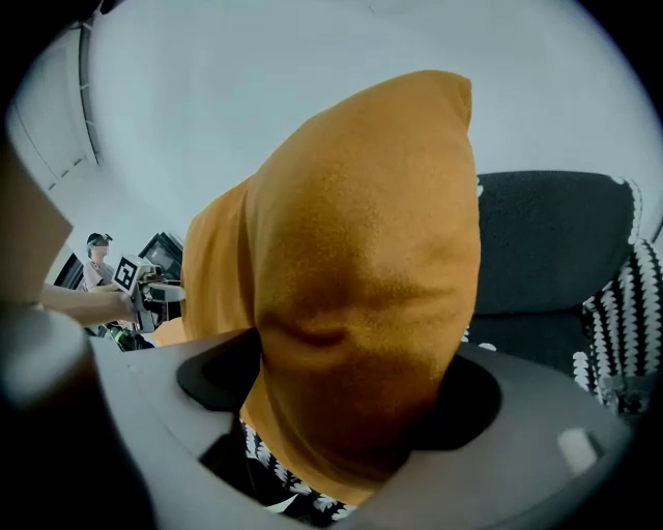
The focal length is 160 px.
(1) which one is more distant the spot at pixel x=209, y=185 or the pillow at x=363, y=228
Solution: the spot at pixel x=209, y=185
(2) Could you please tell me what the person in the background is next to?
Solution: The person is next to a device with a black-and-white square marker on it.
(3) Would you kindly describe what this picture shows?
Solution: A wide-angle wrist or gripper camera view shows a mustard-yellow cushion held up close, with dark seating with a black-and-white pattern to the right, a pale wall behind and a person in the background on the left.
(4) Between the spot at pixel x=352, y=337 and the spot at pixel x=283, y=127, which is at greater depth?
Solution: the spot at pixel x=283, y=127
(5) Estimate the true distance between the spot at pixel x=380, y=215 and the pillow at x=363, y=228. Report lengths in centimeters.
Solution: 1.0 cm
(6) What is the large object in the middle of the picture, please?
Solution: A mustard-yellow pillow
